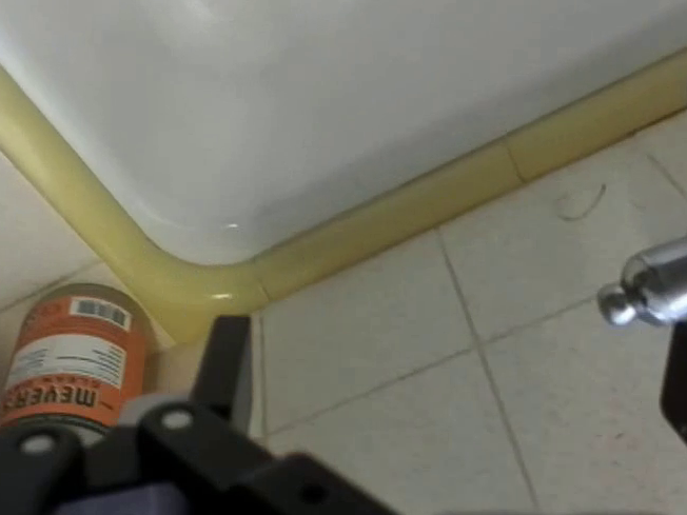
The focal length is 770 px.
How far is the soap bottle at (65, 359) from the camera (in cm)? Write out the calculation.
True size ≈ 6.6 cm
Endpoints: (15, 346), (147, 380)
Apparent size = √((147 − 15)² + (380 − 346)²) = 136 px
Depth = focal length × true size ÷ apparent size = 770 × 6.6 ÷ 136 = 37.4 cm
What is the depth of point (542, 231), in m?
0.374
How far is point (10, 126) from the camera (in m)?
0.365
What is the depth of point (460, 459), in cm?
30.5
